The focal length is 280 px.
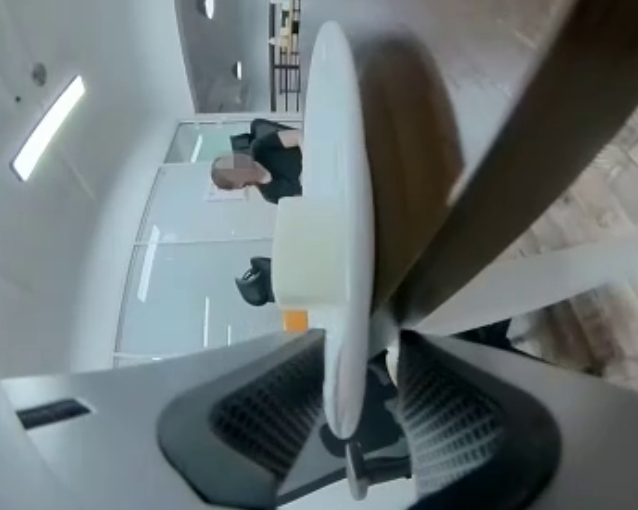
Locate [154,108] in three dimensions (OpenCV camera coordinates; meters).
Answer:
(-2.501, -2.023, 3.569)

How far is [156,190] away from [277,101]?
7.566 feet

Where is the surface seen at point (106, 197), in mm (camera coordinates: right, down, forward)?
(-2561, -575, 2999)

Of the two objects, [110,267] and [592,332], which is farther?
[110,267]

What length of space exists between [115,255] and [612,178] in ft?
11.98

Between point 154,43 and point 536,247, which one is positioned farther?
point 154,43

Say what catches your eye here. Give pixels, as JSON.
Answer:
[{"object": "plate", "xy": [336, 188]}]

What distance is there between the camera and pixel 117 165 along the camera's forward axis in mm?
3235

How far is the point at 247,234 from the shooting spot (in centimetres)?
292.4

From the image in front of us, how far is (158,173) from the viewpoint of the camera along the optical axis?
3.25 meters

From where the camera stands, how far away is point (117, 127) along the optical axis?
3388mm

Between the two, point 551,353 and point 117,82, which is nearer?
point 551,353

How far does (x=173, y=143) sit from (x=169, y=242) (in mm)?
1621

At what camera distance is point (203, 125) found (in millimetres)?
3760

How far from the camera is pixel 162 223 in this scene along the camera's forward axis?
9.623 ft

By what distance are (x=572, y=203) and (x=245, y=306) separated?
2485 millimetres

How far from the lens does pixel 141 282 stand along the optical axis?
102.96 inches

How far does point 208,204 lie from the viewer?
121.06 inches
